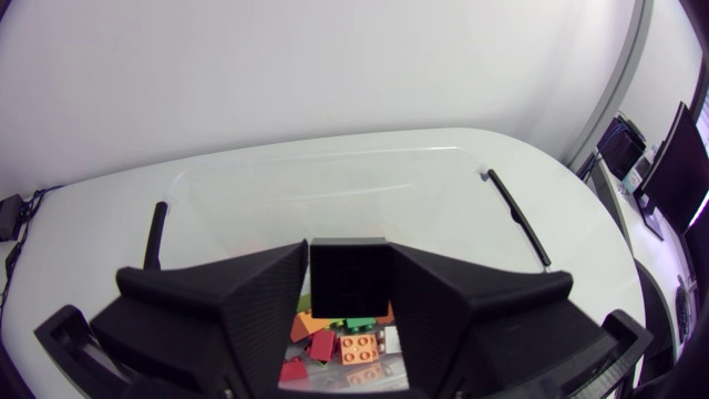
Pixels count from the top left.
- Estimate the distance from the camera to the surface at (x=451, y=214). In cm, please. Answer in JSON.
- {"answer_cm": 25.5}
- What's the spatial distance between the surface at (x=308, y=128) and the black brick at pixel (x=349, y=285) in cm? Answer in JSON.
- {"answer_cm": 42.8}
- Next, the distance between the surface at (x=532, y=75) and the surface at (x=443, y=173). In cm, please. Answer in JSON.
- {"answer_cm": 65.8}
- Is the black brick at pixel (x=349, y=285) farther from the camera than the surface at (x=532, y=75)? Answer in JSON.
- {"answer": false}
- depth of the surface at (x=308, y=128)
In cm, please. Answer in JSON.
- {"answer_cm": 49.2}
- Kindly provide the distance between the surface at (x=431, y=145) and the surface at (x=284, y=30). In cm, please. Answer in JSON.
- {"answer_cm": 38.0}
- Camera-to-surface at (x=431, y=145) range in cm? Answer in JSON.
- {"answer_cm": 52.8}
